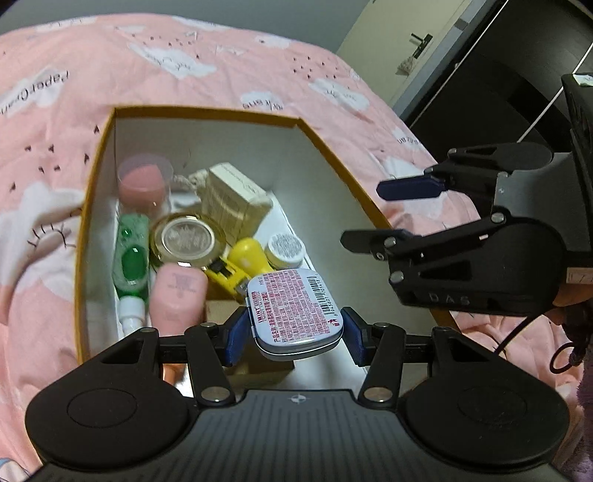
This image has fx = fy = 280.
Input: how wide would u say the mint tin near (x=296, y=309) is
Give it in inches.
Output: 1.7
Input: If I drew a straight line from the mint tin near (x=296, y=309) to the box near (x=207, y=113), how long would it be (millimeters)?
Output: 222
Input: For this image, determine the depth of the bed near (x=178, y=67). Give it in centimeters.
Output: 50.9
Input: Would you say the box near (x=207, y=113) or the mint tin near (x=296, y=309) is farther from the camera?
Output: box
